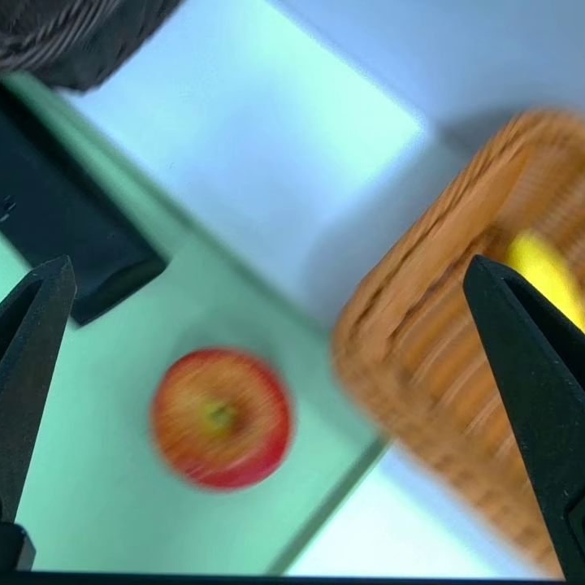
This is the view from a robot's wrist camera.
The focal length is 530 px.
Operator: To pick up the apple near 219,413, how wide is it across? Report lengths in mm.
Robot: Approximately 70 millimetres.
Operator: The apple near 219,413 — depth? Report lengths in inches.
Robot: Maybe 10.4 inches.
